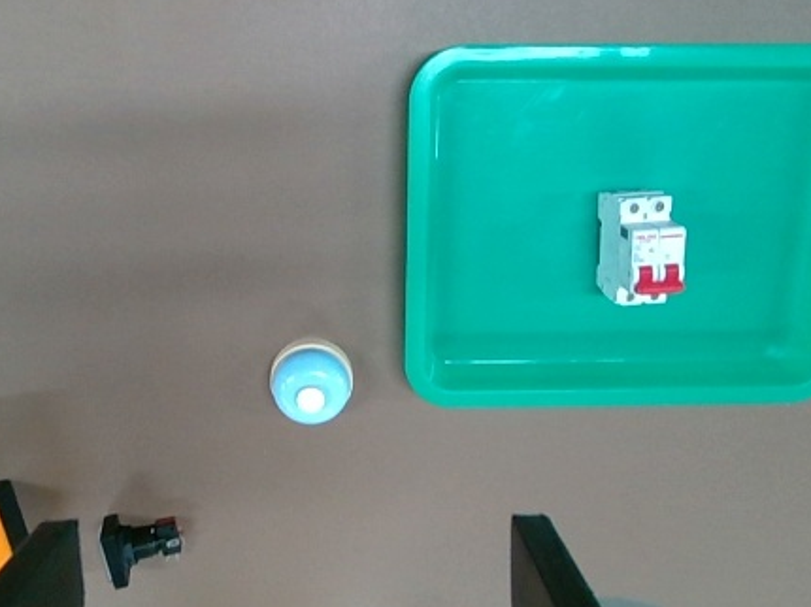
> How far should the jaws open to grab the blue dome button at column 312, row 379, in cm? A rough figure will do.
It's about 6cm across.
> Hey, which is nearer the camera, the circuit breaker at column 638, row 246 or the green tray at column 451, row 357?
The circuit breaker is nearer the lens.
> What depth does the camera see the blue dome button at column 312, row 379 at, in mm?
I'd say 537mm.
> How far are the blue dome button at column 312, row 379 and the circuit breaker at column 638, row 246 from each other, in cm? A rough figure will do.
It comes to 24cm.
